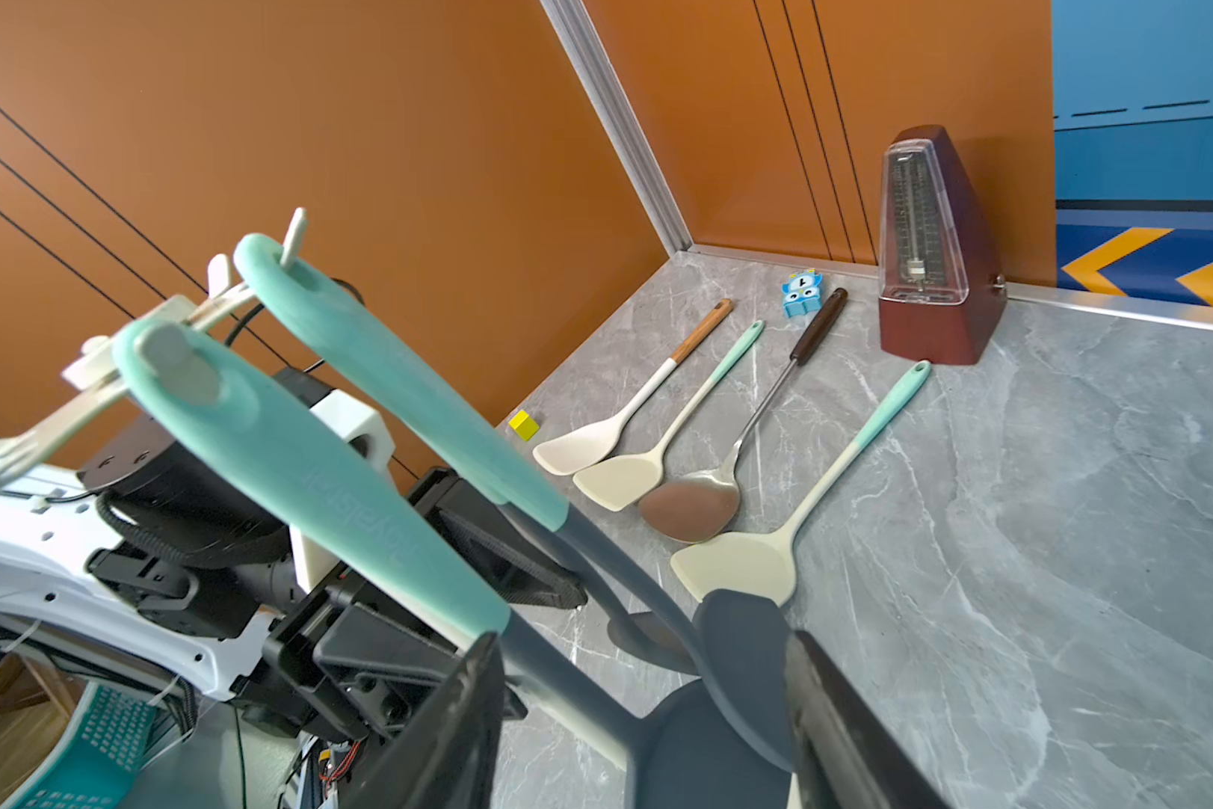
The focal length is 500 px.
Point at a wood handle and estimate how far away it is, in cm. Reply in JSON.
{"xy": [727, 304], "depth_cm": 72.9}
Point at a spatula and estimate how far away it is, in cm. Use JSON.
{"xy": [747, 563], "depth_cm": 43.4}
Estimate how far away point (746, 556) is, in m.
0.441
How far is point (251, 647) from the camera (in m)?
0.440
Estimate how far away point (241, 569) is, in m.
0.264
